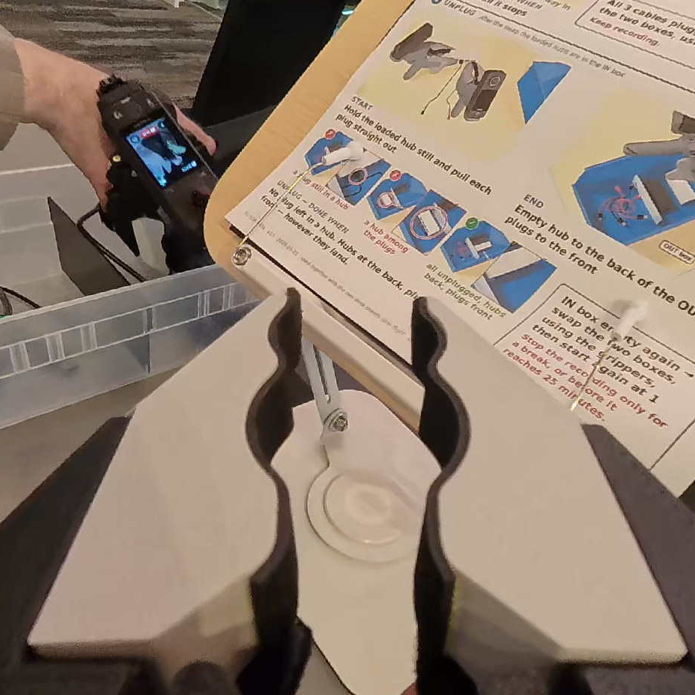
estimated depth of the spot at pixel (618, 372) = 25cm.
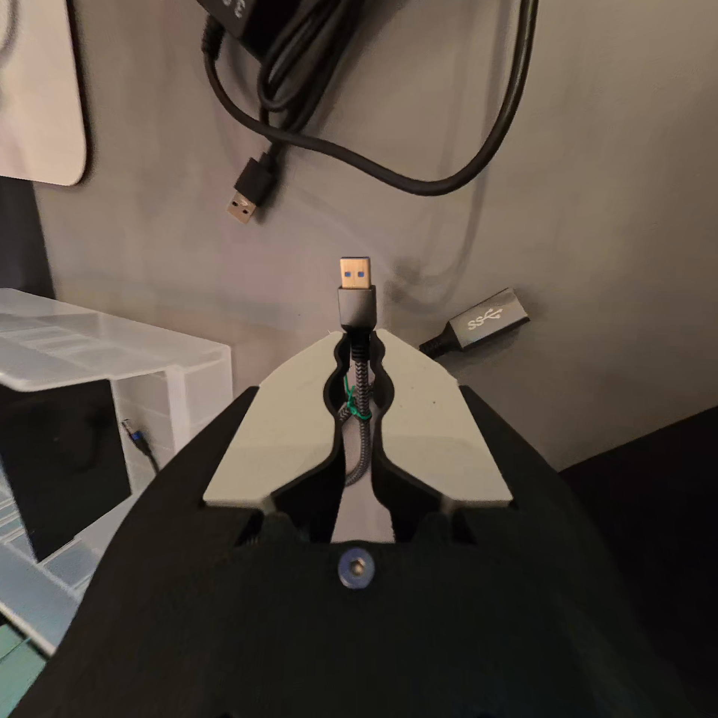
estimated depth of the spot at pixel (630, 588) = 13cm.
